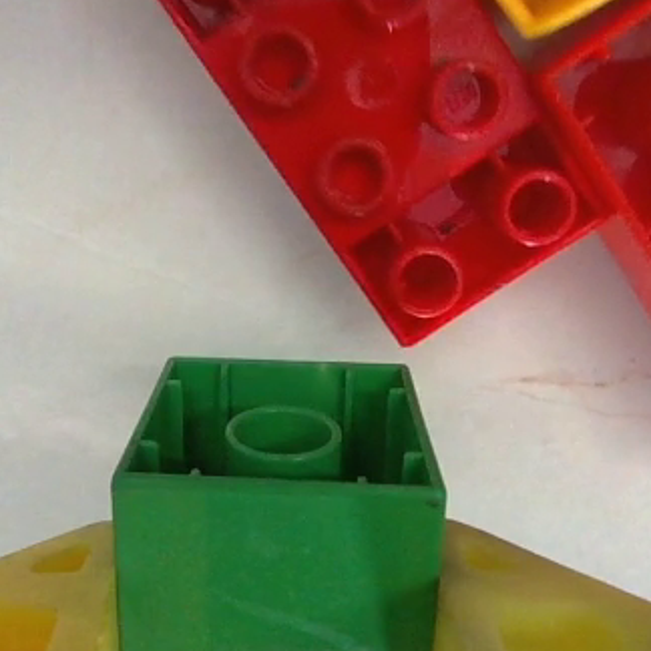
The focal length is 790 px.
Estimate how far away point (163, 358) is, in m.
0.126
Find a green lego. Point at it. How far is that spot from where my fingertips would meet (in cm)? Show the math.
Where the fingertips would meet: at (276, 565), depth ≈ 9.4 cm
Green lego: at (280, 503), depth ≈ 7.1 cm
Forward = object depth − fingertip depth = 7.1 − 9.4 = -2.3 cm
Right of the fingertips ≈ 0.0 cm
Down from the fingertips ≈ -1.4 cm
Straight-line distance = √(forward² + right² + down²) = √((-2.3)² + 0.0² + (-1.4)²) = 2.7 cm
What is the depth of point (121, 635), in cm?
6.6
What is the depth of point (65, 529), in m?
0.134
